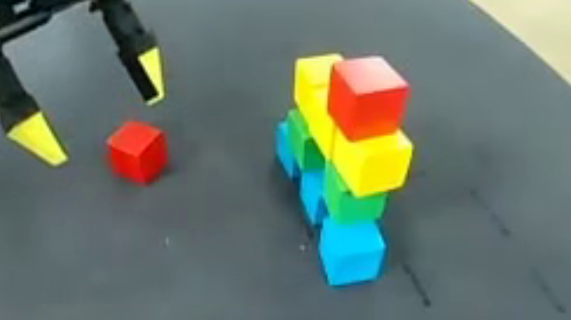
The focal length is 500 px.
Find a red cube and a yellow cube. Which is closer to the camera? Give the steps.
Red cube: at (136, 145), depth ~ 32.9 cm
Yellow cube: at (370, 167), depth ~ 25.0 cm
Comparison: 25.0 < 32.9
Answer: yellow cube
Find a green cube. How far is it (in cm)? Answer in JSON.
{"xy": [349, 209], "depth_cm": 27.6}
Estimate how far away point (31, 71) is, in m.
0.442
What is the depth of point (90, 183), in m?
0.339
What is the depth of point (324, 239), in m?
0.292
